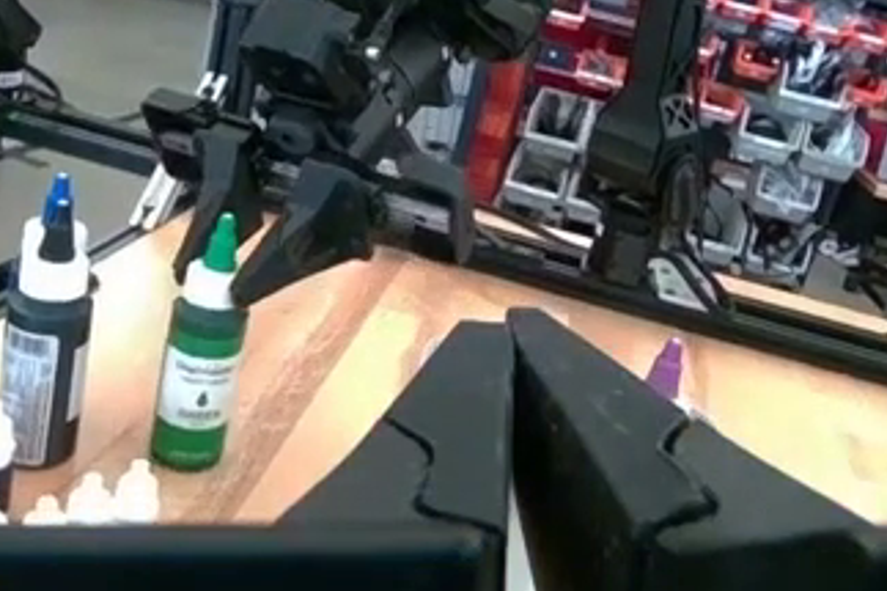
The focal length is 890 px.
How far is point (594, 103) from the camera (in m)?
2.36
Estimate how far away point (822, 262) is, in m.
2.42
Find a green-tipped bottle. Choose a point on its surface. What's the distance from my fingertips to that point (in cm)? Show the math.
Where the fingertips would meet: pixel (506, 339), depth ~ 10.9 cm
Green-tipped bottle: pixel (204, 347), depth ~ 39.9 cm
Ahead = object depth - fingertip depth = 39.9 - 10.9 = 29.0 cm
Right of the fingertips ~ -10.7 cm
Down from the fingertips ~ 5.3 cm
Total distance = sqrt(ahead**2 + right**2 + down**2) = sqrt(29.0**2 + (-10.7)**2 + 5.3**2) = 31.4 cm
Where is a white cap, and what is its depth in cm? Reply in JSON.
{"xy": [135, 487], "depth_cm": 33.5}
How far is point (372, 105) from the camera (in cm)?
44.8
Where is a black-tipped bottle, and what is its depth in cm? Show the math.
Position in the image: (50, 292)
Edges: (32, 464), (62, 197)
Apparent size = sqrt((62 - 32)**2 + (464 - 197)**2) = 269 px
Real size ~ 11.9 cm
Depth = focal length * real size / apparent size = 890 * 11.9 / 269 = 39.4 cm
